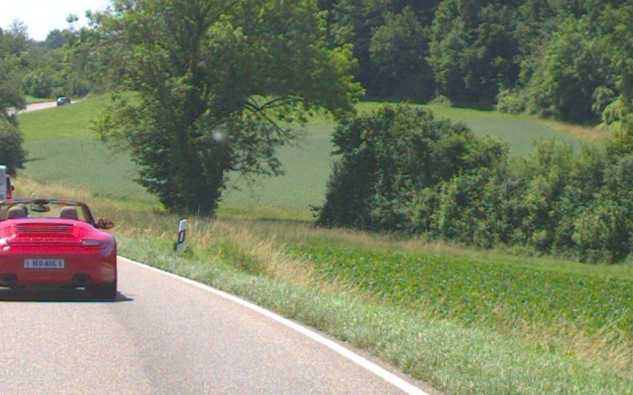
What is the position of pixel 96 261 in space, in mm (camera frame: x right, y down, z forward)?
(-2636, 772, 33281)

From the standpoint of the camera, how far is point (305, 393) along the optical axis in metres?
19.7

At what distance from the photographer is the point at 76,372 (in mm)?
21226

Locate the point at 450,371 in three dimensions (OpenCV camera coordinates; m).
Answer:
(1.01, 1.31, 20.98)

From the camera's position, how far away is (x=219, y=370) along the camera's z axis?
2210cm

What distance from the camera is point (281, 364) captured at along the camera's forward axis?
2266cm

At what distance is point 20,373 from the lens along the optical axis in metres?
21.1

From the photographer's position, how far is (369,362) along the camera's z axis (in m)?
23.3

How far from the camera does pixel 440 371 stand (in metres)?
21.3

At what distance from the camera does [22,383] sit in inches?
796

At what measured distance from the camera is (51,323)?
2886 centimetres
